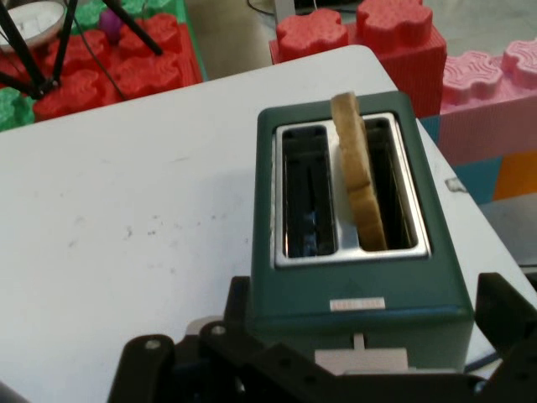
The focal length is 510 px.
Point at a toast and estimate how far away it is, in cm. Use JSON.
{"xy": [358, 180], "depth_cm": 30.9}
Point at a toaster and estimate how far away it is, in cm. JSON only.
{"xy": [362, 290], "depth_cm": 29.2}
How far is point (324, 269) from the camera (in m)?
0.305
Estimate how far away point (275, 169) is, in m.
0.379
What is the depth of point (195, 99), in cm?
72.8
